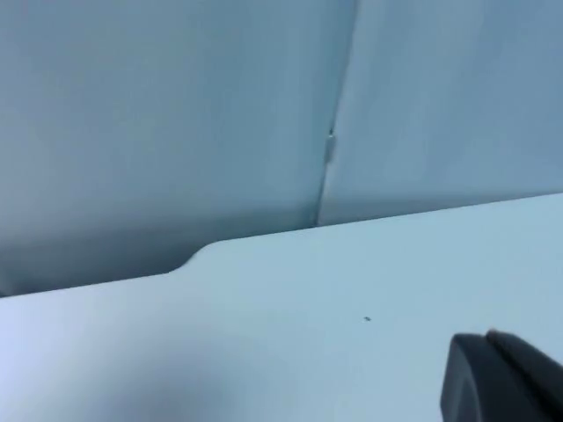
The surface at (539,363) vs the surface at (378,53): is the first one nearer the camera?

Yep

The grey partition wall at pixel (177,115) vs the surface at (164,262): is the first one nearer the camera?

Yep

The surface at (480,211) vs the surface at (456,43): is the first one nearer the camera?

Nope

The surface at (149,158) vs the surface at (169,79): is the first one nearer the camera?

Nope

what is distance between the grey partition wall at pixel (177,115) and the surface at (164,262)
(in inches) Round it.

They're about 10 inches apart.

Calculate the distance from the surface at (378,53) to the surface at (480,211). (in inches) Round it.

10 inches

